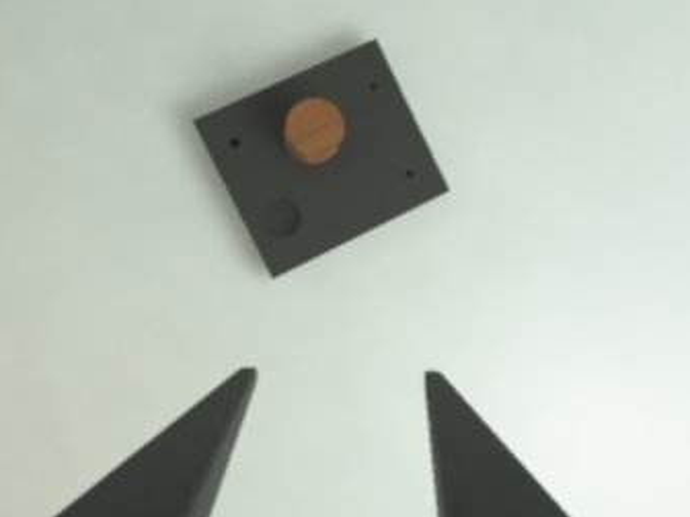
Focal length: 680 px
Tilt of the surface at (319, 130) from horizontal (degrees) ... 0 deg
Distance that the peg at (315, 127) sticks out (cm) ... 2.6 cm
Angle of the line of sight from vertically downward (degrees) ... 7 deg
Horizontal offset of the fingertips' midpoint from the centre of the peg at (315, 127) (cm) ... 10.9 cm
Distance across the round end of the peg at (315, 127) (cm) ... 3.4 cm
